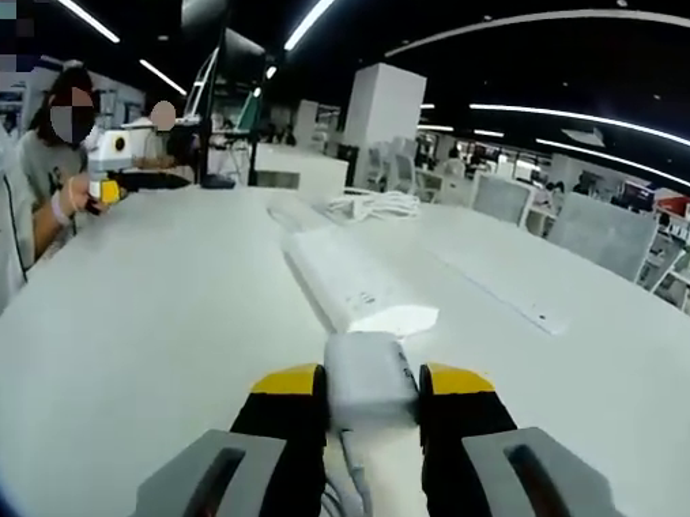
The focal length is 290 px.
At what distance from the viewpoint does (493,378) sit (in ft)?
0.668

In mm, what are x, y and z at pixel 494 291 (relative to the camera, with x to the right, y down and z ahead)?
(209, 49, 365)

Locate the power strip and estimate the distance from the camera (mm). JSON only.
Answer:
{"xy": [349, 286], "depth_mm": 264}

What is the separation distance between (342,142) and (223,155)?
336.1cm

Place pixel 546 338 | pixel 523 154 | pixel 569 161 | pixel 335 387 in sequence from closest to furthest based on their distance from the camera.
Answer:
pixel 335 387, pixel 546 338, pixel 569 161, pixel 523 154

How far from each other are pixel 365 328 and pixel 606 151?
5.015 m

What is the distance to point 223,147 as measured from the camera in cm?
194.4

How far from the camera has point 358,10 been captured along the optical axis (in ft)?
8.756

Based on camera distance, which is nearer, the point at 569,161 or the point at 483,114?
the point at 569,161

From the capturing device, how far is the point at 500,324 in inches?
11.34

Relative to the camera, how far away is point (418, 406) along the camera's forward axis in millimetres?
92

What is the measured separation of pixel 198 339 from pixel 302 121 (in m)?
5.653

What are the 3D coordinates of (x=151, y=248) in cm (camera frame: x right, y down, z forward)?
(-25.4, -0.9, 31.6)

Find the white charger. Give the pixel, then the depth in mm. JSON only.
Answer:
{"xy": [369, 378], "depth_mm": 104}

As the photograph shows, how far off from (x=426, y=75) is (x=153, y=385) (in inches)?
216.39

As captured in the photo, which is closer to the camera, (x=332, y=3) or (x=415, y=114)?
(x=332, y=3)

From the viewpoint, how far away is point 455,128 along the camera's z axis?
448.7 centimetres

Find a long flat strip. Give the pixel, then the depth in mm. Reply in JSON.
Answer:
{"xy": [498, 285], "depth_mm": 389}

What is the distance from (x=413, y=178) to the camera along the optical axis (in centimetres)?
312.0

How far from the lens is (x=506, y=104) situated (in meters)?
3.721
